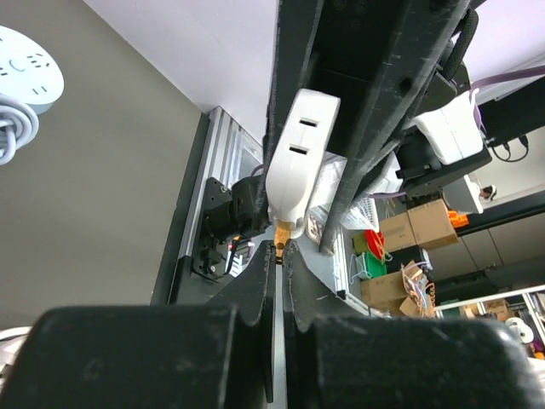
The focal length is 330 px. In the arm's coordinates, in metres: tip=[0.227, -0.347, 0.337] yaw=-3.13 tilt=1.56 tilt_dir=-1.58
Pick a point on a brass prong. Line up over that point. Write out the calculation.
Brass prong: at (279, 232)
Where the gripper would land: (11, 360)
Gap right in the picture ≈ -0.015 m (as if seen from straight overhead; perspective puts the point's pixel right of the landing spot)
Gap up in the picture ≈ -0.004 m
Picture right, in the arm's axes = (cos(yaw), sin(yaw)) = (cos(-3.13), sin(-3.13)) = (-1.000, -0.012)
Picture up, in the arm's axes = (-sin(yaw), cos(yaw)) = (0.012, -1.000)
Move = gap right * picture right + gap up * picture up = -0.015 * (-1.000, -0.012) + (-0.004) * (0.012, -1.000) = (0.015, 0.004) m
Goal = tip + move = (0.227, -0.347) + (0.015, 0.004) = (0.242, -0.343) m
Length of the move = sqrt(0.015^2 + 0.004^2) = 0.016 m
Lined up already (within 0.02 m)? 0.016 < 0.02, so yes
